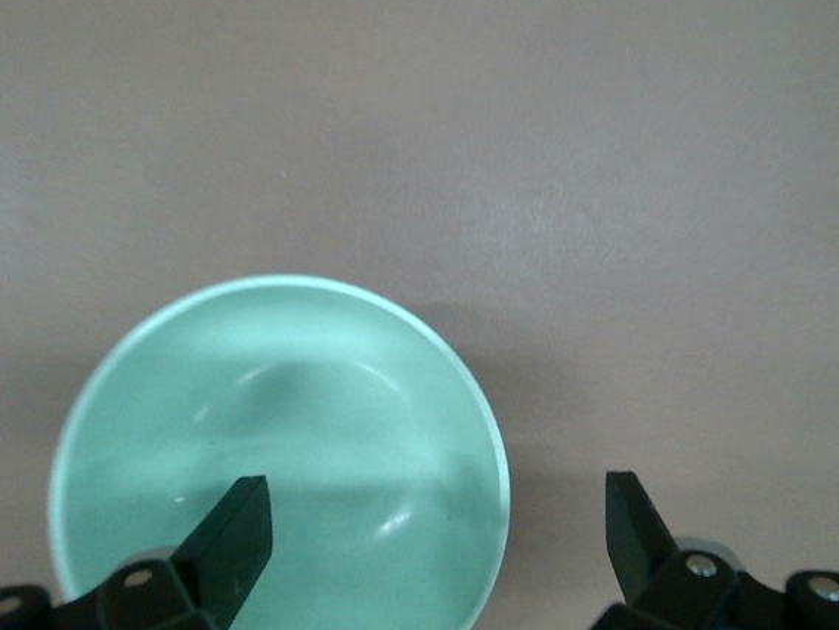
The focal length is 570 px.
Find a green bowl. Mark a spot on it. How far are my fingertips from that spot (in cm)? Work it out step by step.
Where the fingertips would meet: at (438, 485), depth ≈ 16.4 cm
Green bowl: at (310, 385), depth ≈ 19.4 cm
Forward = object depth − fingertip depth = 19.4 − 16.4 = 3.0 cm
Right of the fingertips ≈ -4.5 cm
Down from the fingertips ≈ -2.3 cm
Distance = √(forward² + right² + down²) = √(3.0² + (-4.5)² + (-2.3)²) = 5.9 cm
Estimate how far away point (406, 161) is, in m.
0.218
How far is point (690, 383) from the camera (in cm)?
21.9
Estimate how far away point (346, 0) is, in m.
0.219
